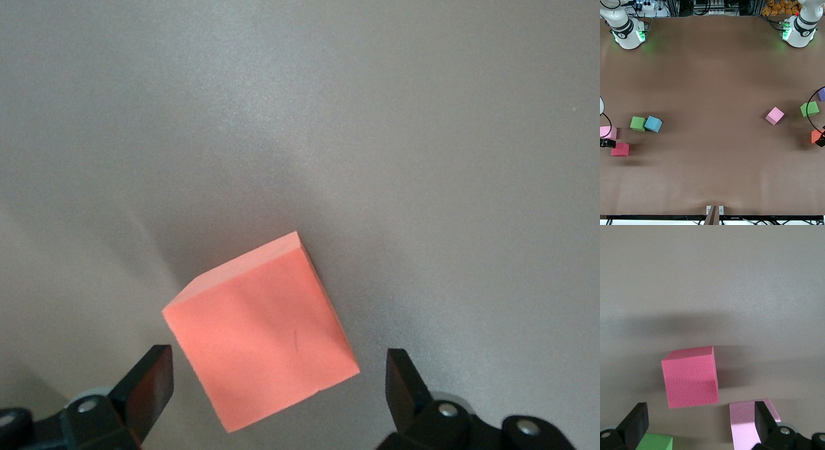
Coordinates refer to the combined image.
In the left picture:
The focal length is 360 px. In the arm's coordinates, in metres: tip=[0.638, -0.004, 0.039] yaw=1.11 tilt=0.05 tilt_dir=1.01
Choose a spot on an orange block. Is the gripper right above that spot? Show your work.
Orange block: pixel (262, 328)
Spot straight below the gripper: (279, 366)
Error right in the image ≈ -0.006 m
Error up in the image ≈ 0.025 m
Image right, in the arm's axes = (cos(yaw), sin(yaw)) = (cos(1.11), sin(1.11)) = (0.445, 0.896)
Image up, in the arm's axes = (-sin(yaw), cos(yaw)) = (-0.896, 0.445)
Move = error right × image right + error up × image up = -0.006 × (0.445, 0.896) + 0.025 × (-0.896, 0.445) = (-0.025, 0.006) m
Target = tip + move = (0.638, -0.004) + (-0.025, 0.006) = (0.613, 0.002) m
Length of the move = √((-0.025)² + 0.006²) = 0.026 m
Lined up (within 0.02 m)? 0.026 ≥ 0.02, so no
